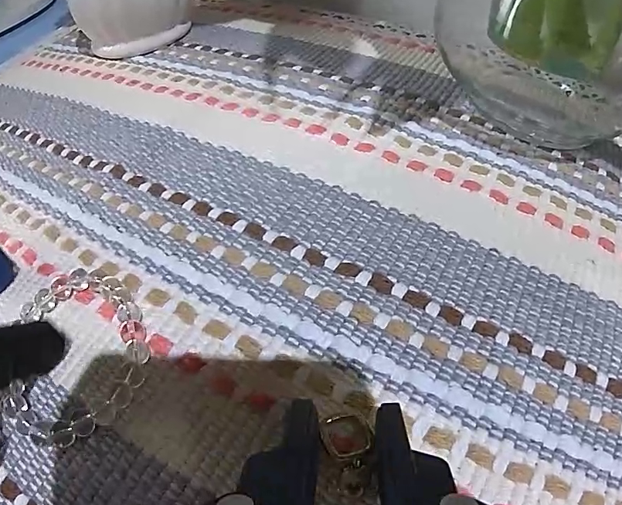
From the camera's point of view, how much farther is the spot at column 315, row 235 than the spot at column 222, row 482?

6.0 cm.

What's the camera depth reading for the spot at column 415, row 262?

The camera is 16.8 cm from the spot at column 415, row 262.

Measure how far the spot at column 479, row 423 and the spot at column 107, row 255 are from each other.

That's roughly 14.5 cm.

